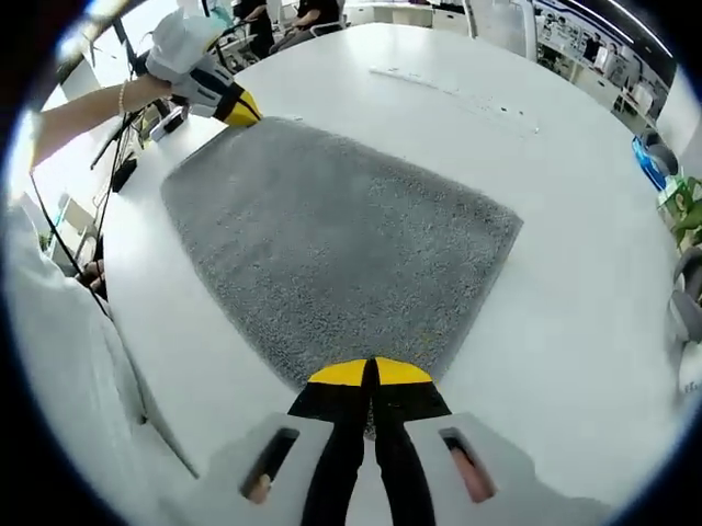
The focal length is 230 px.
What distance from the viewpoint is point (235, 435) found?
4.54 inches

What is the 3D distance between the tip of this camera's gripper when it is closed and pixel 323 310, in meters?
0.043

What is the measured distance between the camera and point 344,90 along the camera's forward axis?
0.922ft

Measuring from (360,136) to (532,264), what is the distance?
8.14 inches

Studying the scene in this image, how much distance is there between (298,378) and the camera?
120 millimetres

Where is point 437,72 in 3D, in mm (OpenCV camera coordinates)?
(130, -324, 300)

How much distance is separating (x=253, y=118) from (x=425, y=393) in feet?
1.066

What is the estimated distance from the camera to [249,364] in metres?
0.139

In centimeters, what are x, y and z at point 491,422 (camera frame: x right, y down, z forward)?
(8.6, 11.1, 10.7)

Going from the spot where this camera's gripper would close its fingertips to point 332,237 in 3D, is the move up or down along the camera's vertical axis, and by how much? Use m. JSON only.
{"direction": "up", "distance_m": 0.068}

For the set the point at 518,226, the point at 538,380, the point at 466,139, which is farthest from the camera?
the point at 466,139

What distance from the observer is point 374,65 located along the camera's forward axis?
0.327m

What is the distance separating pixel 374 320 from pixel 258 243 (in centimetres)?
10.1

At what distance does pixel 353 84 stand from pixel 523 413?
0.438 meters

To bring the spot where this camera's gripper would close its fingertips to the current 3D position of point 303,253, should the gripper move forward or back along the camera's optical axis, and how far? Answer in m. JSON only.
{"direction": "forward", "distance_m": 0.025}

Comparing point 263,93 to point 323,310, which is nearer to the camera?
point 323,310

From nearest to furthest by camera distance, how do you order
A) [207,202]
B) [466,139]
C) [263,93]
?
[207,202] < [466,139] < [263,93]

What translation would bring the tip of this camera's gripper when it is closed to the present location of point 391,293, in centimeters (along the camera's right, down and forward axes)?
(0.5, -3.3, 0.8)

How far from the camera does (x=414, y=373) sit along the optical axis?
90mm

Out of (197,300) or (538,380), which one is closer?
(538,380)

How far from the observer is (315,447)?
0.046 meters

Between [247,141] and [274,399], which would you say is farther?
[247,141]

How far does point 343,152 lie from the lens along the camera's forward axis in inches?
7.62

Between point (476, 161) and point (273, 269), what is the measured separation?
20.7 centimetres

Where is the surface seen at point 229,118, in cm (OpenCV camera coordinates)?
(-16.4, -16.9, 21.4)

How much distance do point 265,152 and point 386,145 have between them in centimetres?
12.6

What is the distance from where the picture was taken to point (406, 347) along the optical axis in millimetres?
121
